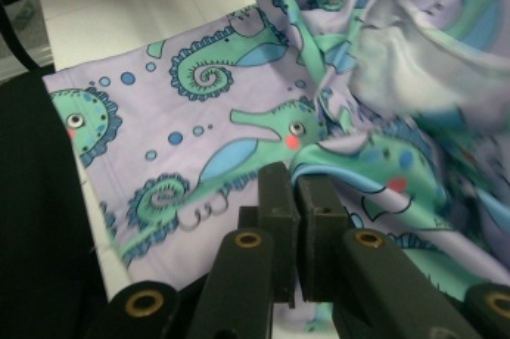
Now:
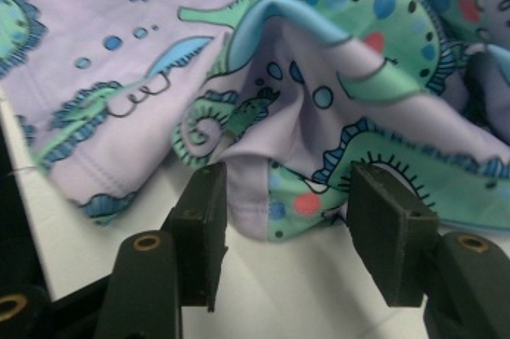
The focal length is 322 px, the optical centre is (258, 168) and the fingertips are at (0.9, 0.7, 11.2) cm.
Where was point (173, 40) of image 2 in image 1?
[225, 140]
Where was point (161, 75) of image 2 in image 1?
[221, 195]
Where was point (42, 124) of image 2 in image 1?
[119, 212]
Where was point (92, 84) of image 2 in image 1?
[159, 175]
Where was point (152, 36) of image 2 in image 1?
[208, 134]
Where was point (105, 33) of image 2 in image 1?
[169, 128]
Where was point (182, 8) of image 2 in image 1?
[233, 110]
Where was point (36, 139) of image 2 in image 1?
[117, 230]
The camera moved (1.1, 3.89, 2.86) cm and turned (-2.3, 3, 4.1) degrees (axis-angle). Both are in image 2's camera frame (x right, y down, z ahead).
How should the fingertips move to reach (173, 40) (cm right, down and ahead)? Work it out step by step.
Match in image 1: (225, 140)
Lens distortion: small
Without the rotation = (225, 140) rotated by (2.3, -3, -4.1) degrees = (205, 130)
Disparity in y = 130 - 40 = 90 px
Pixels from centre = 130 - 168 = -38 px
Depth = (focal length * move down - pixels from centre * move ahead) / disparity = (322 * 3.89 - (-38) * 2.86) / 90 = (1252.58 - (-108.68)) / 90 = 1361.26 / 90 = 15.1 cm
Right of the camera = (x - centre x) * depth / focal length = (173 - 258) * 15.1 / 322 = -4.0 cm
Down from the camera = (y - centre y) * depth / focal length = (40 - 168) * 15.1 / 322 = -6.0 cm
From the fingertips = (right, down, depth) - fingertips = (-4.0, -6.0, 15.1) - (0.9, 0.7, 11.2) = (-4.9, -6.7, 3.9) cm
If I closed now, would that point be between the fingertips? no
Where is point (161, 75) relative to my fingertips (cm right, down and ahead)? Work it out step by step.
Match in image 1: (221, 195)
Lens distortion: small
Without the rotation = (221, 195) rotated by (2.3, -3, -4.1) degrees = (206, 185)
Disparity in y = 185 - 75 = 110 px
Pixels from centre = 185 - 168 = 17 px
Depth = (focal length * move down - pixels from centre * move ahead) / disparity = (322 * 3.89 - 17 * 2.86) / 110 = (1252.58 - 48.62) / 110 = 1203.96 / 110 = 10.9 cm
Right of the camera = (x - centre x) * depth / focal length = (161 - 258) * 10.9 / 322 = -3.3 cm
Down from the camera = (y - centre y) * depth / focal length = (75 - 168) * 10.9 / 322 = -3.1 cm
From the fingertips = (right, down, depth) - fingertips = (-3.3, -3.1, 10.9) - (0.9, 0.7, 11.2) = (-4.2, -3.8, -0.3) cm
If I closed now, would that point be between the fingertips? no
